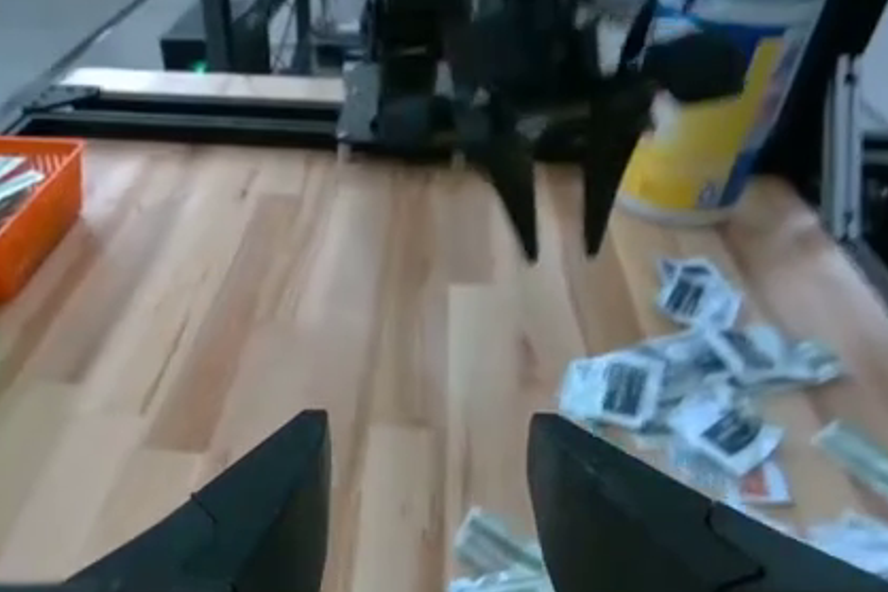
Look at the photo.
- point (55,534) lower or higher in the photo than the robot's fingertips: lower
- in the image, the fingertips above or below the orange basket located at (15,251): below
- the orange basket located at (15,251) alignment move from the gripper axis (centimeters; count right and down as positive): (-25.7, 5.2)
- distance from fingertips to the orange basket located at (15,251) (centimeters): 44.7
